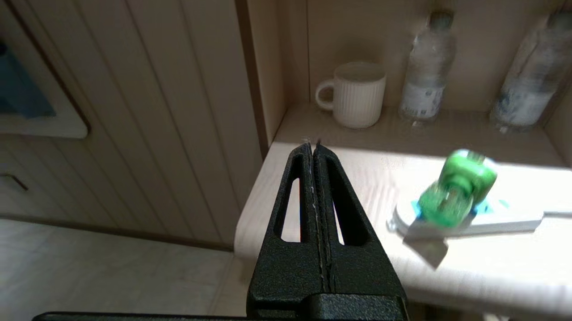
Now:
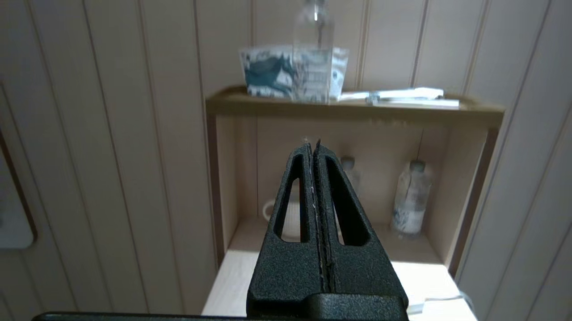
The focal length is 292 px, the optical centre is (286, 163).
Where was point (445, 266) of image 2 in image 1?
[571, 172]
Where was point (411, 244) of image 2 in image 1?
[520, 139]
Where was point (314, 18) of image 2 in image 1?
out of view
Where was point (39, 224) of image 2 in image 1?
[87, 114]
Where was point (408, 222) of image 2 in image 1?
[521, 110]
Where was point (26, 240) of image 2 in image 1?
[81, 130]
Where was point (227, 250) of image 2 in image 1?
[271, 144]
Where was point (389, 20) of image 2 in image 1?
out of view
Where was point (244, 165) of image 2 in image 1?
[291, 33]
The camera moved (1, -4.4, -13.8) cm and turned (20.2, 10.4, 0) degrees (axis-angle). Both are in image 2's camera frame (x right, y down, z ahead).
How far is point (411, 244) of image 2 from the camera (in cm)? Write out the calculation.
Same point in image 1: (520, 139)
Lens distortion: small
With the camera's turn undone = (520, 139) rotated by (-20.2, -10.4, 0) degrees = (449, 241)
Disparity in x = 449 - 411 = 38 px
Pixels from centre = 449 - 286 = 163 px
Depth = (focal length * move right - pixels from centre * move ahead) / disparity = (292 * 1 - 163 * (-13.8)) / 38 = (292 - (-2249.4)) / 38 = 2541.4 / 38 = 66.9 cm
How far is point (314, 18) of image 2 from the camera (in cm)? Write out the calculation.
Same point in image 1: out of view, so can't triangulate
Depth by eye ≈ 46.7 cm
